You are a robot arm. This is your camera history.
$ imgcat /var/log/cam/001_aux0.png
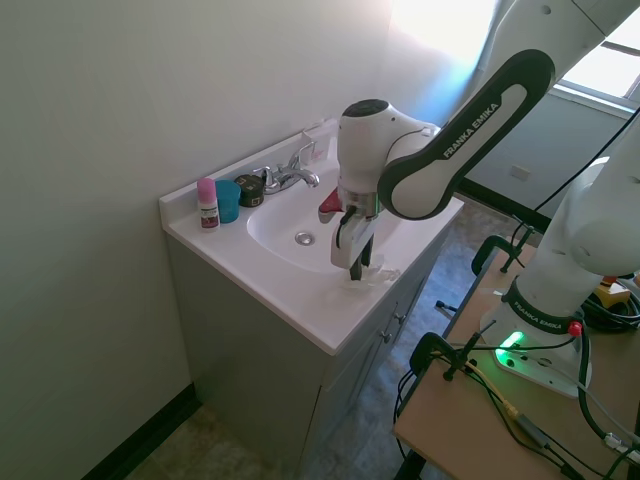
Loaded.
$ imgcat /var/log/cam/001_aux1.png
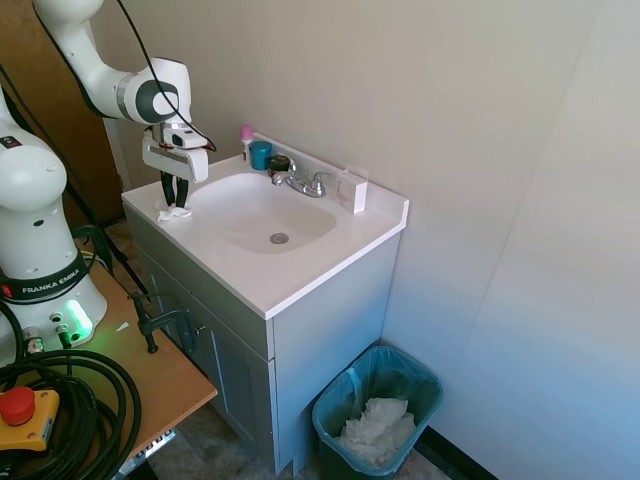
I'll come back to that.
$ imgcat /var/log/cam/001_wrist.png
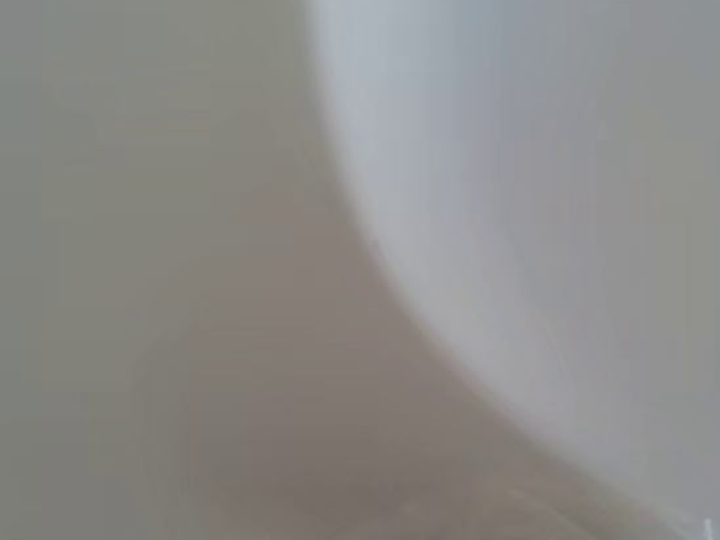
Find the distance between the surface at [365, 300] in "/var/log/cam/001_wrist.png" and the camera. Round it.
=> 7 inches
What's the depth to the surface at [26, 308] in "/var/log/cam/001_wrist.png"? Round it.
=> 7 inches
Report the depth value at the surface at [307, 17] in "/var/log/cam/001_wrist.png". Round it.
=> 7 inches
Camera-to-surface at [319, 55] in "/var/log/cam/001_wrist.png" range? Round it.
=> 7 inches
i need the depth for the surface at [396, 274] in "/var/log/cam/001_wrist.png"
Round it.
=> 7 inches
